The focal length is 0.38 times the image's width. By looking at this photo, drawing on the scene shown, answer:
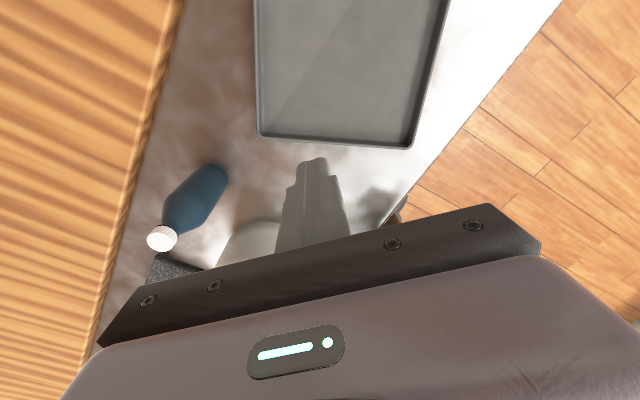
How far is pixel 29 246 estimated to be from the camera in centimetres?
58.8

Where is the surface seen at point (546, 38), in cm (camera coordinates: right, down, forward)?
(109.3, -77.9, 125.2)

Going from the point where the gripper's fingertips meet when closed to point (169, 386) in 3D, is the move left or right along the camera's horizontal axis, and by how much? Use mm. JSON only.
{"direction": "left", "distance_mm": 26}

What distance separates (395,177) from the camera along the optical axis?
22.11 inches

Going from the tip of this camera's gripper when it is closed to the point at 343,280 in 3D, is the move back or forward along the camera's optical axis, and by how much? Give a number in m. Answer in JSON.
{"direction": "back", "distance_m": 0.123}

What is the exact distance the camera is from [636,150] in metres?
1.544

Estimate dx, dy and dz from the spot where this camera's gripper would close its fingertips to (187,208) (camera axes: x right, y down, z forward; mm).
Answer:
(-200, 31, 213)

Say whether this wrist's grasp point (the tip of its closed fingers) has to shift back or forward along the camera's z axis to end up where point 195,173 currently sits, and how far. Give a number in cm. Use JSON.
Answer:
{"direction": "forward", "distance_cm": 29.5}

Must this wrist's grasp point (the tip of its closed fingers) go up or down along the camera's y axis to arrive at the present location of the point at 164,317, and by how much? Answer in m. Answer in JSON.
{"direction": "down", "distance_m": 0.048}

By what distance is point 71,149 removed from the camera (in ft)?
1.602

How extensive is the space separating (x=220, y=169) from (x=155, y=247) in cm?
21.2

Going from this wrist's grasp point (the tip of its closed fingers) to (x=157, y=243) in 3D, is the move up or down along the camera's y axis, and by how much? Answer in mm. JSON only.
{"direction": "down", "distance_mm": 77}

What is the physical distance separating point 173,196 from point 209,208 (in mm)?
58

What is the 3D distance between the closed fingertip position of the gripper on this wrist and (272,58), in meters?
0.349

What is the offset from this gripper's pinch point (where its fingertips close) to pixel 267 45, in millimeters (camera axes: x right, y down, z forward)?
(-84, -240, 248)

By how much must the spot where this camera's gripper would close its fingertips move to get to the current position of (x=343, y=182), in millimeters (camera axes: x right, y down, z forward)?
(54, -20, 378)

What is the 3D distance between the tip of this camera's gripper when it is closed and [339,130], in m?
0.342

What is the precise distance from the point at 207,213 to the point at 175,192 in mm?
58

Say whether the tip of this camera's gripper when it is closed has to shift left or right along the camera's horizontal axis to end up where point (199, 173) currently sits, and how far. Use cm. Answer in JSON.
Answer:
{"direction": "left", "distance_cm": 21.9}

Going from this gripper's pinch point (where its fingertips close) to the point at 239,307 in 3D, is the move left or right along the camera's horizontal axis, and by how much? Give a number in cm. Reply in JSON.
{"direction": "left", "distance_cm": 1.7}
